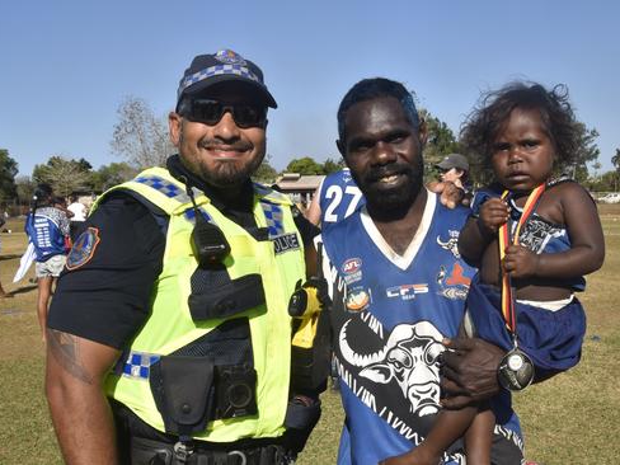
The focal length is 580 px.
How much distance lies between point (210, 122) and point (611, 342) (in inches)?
290

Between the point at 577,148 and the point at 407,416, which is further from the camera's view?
the point at 577,148

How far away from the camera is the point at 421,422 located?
2202 millimetres

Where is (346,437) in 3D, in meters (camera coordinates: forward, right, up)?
(2.38, 0.15, -0.84)

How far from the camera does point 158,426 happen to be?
78.0 inches

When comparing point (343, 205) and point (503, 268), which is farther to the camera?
point (343, 205)

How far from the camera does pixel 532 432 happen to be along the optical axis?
5.09 meters

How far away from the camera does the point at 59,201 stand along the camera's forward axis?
9.72 meters

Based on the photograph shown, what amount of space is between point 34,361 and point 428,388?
704 centimetres

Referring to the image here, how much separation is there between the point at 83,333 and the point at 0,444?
4.30 m

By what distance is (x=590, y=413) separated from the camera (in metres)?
5.44

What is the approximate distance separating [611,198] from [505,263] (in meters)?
71.8

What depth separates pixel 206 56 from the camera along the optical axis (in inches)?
90.2

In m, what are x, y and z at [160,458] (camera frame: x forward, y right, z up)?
(2.01, -0.51, -0.77)

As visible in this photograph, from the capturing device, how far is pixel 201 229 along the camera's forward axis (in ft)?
6.47

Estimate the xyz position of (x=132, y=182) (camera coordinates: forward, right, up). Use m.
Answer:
(2.11, -0.64, 0.18)

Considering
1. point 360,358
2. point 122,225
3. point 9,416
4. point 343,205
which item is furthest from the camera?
point 9,416

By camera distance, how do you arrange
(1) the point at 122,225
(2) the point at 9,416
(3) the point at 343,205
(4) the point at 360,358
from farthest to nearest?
(2) the point at 9,416 > (3) the point at 343,205 > (4) the point at 360,358 > (1) the point at 122,225

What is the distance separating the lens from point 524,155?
2.49 m

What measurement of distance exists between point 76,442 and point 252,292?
2.38ft

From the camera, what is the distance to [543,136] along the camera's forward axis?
2508 mm

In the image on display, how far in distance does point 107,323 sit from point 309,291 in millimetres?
732

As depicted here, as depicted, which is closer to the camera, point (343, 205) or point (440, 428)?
point (440, 428)
